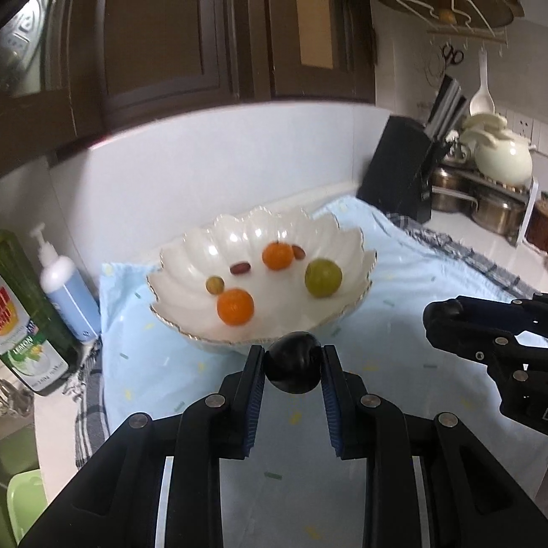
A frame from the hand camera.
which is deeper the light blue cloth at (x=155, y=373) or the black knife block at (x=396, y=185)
The black knife block
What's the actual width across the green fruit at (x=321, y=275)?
4.6 cm
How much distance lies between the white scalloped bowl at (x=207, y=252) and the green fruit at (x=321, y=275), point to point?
18.8 cm
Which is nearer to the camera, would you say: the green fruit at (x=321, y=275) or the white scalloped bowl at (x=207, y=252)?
The green fruit
